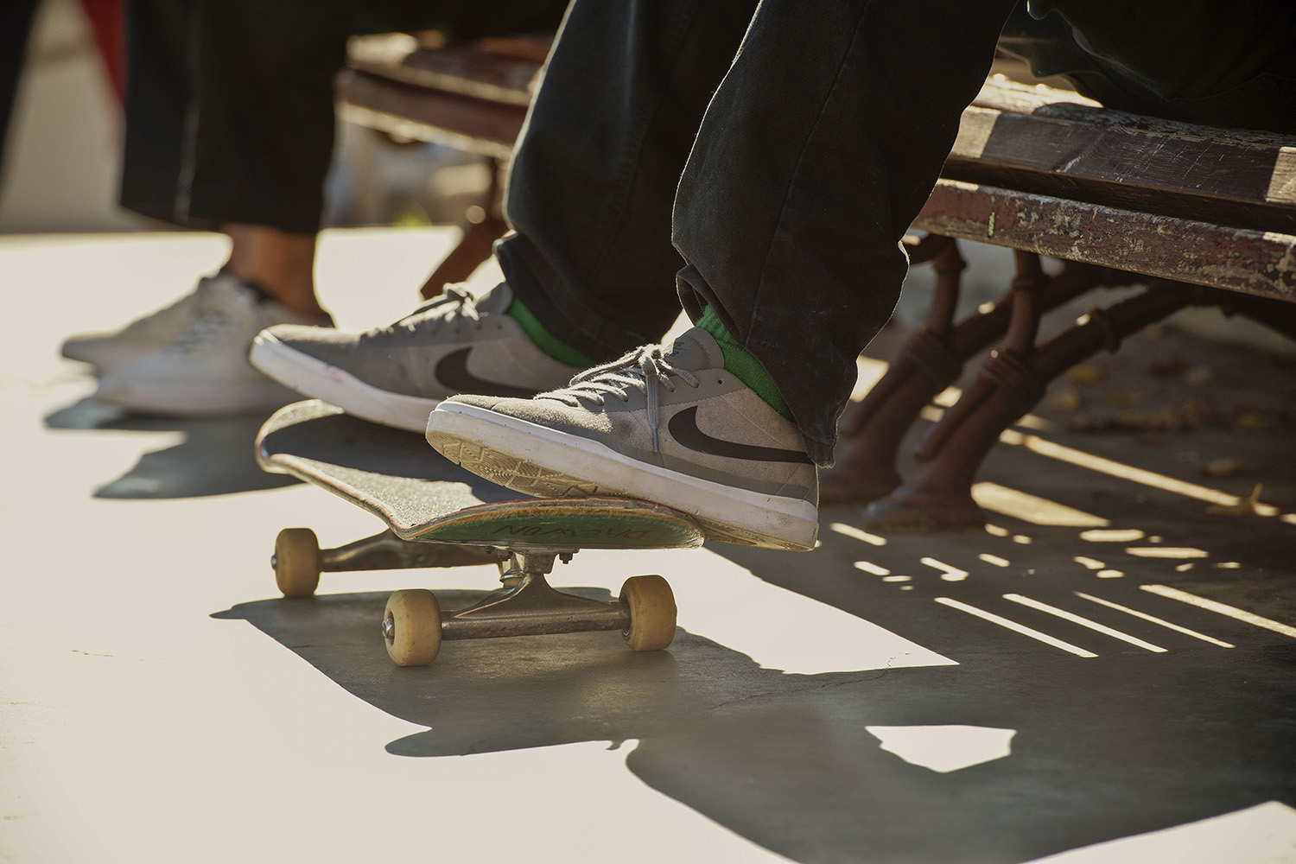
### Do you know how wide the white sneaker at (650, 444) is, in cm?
11.4

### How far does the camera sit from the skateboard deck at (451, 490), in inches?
57.3

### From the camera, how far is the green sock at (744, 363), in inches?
55.4

